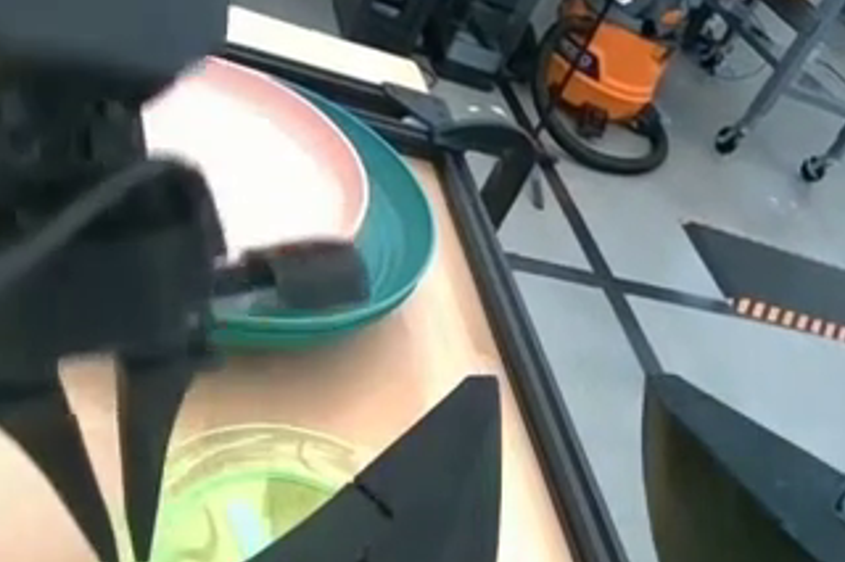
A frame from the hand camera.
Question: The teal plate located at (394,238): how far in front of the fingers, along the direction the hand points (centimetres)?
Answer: roughly 41.5 cm

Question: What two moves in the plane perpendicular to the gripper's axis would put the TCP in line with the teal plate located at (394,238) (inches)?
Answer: left 2.7 in / down 4.7 in

